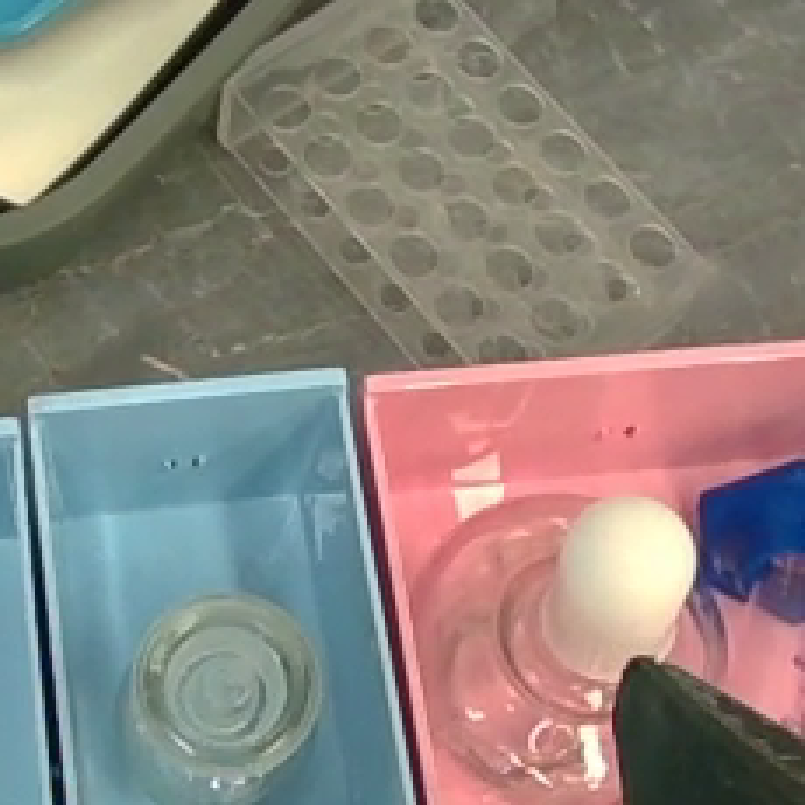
Input: If the small blue cap at (x=789, y=509) marks the destination, how far should the white stopper at (x=624, y=575) travel left/right, up/down and forward/back as the camera sees it?
[A] right: 64 mm, then up: 14 mm, then forward: 78 mm
[B] left: 64 mm, then up: 14 mm, then forward: 78 mm
Output: A
Input: If the gripper fingers can only open to 41 mm, is the white stopper too wide to fit between them?
[A] No
[B] Yes
Output: A
